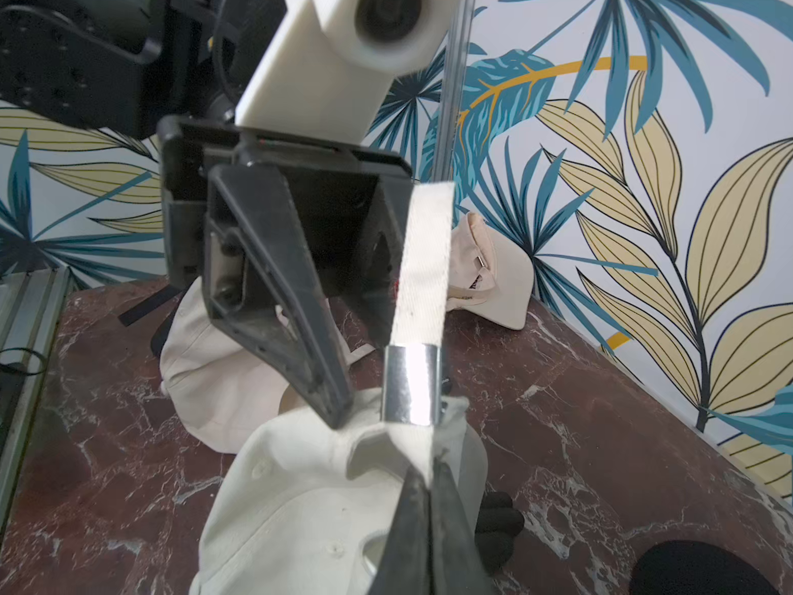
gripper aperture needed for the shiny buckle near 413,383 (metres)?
0.016 m

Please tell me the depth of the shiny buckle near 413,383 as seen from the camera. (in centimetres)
9.5 cm

